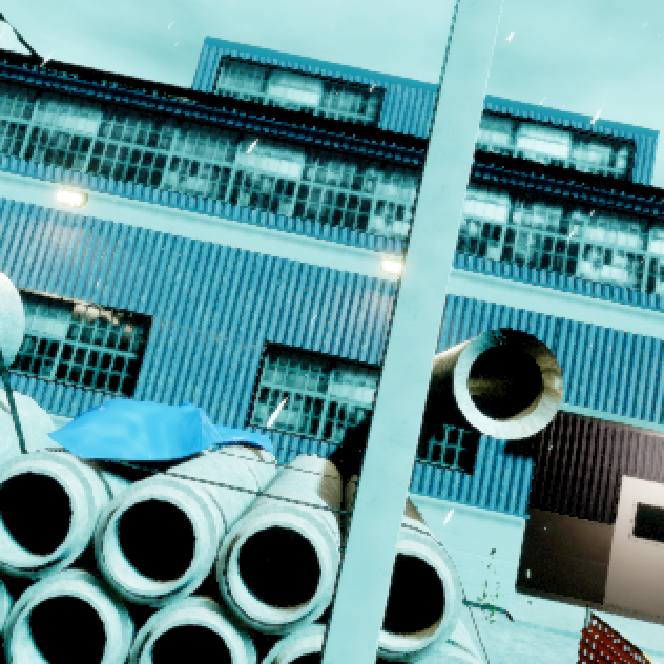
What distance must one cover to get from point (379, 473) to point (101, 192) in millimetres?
11096

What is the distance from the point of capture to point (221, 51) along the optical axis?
51.2ft

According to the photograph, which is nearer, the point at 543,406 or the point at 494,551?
the point at 543,406

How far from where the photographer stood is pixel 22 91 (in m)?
12.6

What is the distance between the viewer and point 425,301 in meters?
2.48

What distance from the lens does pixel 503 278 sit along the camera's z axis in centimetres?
1192

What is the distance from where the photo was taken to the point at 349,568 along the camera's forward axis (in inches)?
94.6

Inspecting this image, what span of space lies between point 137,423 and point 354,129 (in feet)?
23.8

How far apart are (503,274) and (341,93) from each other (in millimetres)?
6556

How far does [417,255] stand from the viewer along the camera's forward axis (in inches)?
98.4

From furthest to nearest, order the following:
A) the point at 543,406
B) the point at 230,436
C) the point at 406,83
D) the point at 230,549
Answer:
the point at 406,83 > the point at 230,436 > the point at 543,406 > the point at 230,549

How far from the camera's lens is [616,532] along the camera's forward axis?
13445 mm

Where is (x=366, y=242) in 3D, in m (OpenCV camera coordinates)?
(0.65, -1.64, 12.04)

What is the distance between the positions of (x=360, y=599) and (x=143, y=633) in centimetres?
430

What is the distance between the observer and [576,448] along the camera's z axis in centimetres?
1358

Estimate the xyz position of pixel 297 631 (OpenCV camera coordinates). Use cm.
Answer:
(-28, 254, 597)

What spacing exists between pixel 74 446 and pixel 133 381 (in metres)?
5.77

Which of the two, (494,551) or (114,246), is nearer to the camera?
(494,551)

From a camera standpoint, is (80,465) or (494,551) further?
(494,551)

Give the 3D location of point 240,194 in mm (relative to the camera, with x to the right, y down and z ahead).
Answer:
(-1659, -2569, 12314)

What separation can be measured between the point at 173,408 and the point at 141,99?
7.26 meters

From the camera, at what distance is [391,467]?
243 centimetres

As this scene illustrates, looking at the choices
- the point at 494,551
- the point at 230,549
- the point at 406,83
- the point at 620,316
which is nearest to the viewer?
the point at 230,549
